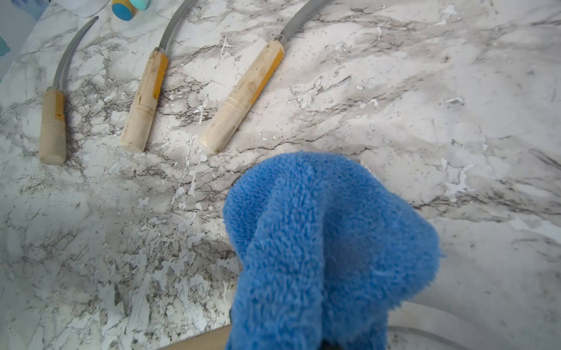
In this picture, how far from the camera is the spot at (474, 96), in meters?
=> Its depth is about 0.157 meters.
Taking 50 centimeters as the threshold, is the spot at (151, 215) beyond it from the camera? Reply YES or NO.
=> NO
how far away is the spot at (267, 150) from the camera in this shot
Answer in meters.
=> Looks like 0.193 meters.
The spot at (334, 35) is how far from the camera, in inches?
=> 8.3 inches or so.
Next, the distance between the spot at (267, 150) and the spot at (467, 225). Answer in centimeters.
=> Somewhere around 16.3 centimeters.
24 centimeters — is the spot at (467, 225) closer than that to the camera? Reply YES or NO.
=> YES
